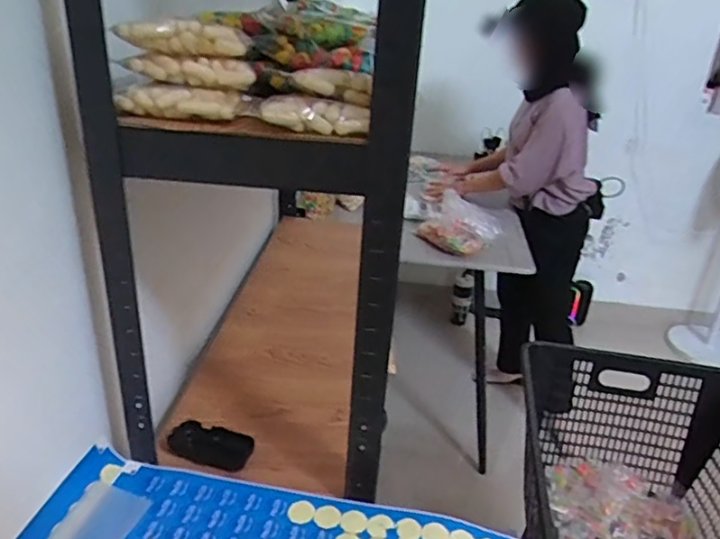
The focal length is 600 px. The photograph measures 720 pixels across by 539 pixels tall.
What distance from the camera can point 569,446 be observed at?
1.194m

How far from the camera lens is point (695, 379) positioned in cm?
110.5

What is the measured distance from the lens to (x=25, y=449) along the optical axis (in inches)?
24.78

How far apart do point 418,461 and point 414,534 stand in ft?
4.257

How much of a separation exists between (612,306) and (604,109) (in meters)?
1.137

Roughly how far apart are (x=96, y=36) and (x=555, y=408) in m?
1.032

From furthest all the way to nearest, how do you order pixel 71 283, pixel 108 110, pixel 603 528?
pixel 603 528 > pixel 71 283 > pixel 108 110

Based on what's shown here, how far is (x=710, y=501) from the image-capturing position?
43.80 inches

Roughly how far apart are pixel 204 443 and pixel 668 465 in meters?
0.908

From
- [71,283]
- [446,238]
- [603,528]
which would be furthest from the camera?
[446,238]

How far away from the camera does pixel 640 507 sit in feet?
3.691

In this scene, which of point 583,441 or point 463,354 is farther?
point 463,354

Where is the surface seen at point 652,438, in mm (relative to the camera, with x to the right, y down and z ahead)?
(573, 331, 1165)

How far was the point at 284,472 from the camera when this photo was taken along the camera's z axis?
0.755 meters

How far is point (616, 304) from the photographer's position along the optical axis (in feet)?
8.625

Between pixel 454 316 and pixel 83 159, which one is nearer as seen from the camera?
pixel 83 159

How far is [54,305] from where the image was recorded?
26.12 inches

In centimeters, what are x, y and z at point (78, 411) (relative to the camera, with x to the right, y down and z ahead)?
(-32.4, 16.3, 68.4)

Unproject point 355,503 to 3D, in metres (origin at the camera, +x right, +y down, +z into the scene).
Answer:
(-0.006, 0.262, 0.666)

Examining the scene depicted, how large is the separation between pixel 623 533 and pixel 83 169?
107.9cm

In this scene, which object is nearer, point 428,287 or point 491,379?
point 491,379

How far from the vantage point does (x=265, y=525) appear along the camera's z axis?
641 millimetres
